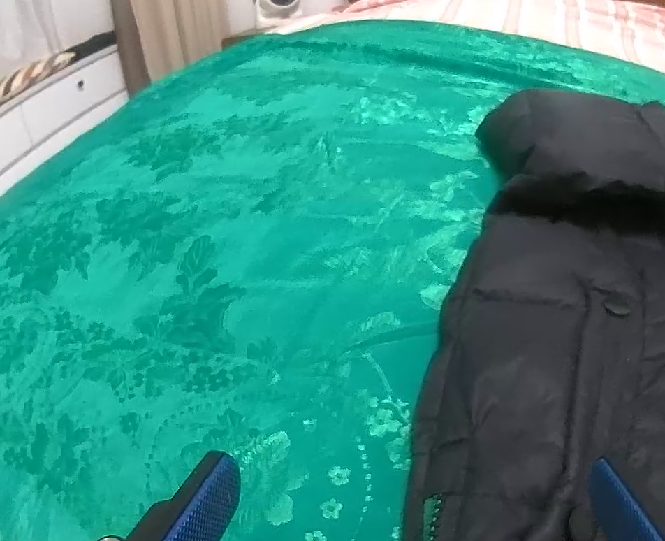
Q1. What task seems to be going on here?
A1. Probably handling or folding a black jacket

Q2. What distance separates the surface at (88, 271) from the camera, in centimetres? Number only.
A2. 32.0

Q3. camera to the surface at (644, 156) distance pls
In centimetres, please. Number only.
A3. 24.4

Q4. Can you tell me whether the bedspread @ (172, 263) or the surface at (411, 160) is closer to the camera?
A4. bedspread @ (172, 263)

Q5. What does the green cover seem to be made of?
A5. It seems to be a shiny, satin-like fabric with a woven floral pattern.

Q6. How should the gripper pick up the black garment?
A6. Pinch a thick fold of it firmly and lift slowly, so it doesn't slip or snag.

